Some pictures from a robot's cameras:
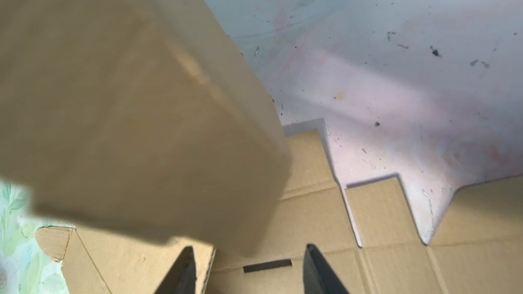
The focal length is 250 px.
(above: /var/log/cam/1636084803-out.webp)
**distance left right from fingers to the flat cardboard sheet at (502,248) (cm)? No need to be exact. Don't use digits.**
fifteen centimetres to the right

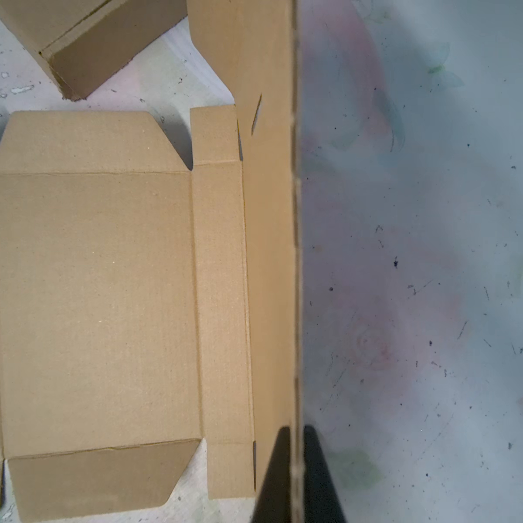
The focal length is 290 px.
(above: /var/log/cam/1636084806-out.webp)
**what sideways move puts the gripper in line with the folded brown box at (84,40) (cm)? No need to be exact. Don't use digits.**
fourteen centimetres to the left

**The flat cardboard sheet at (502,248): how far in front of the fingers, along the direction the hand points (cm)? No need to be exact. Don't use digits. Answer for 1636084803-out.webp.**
three centimetres

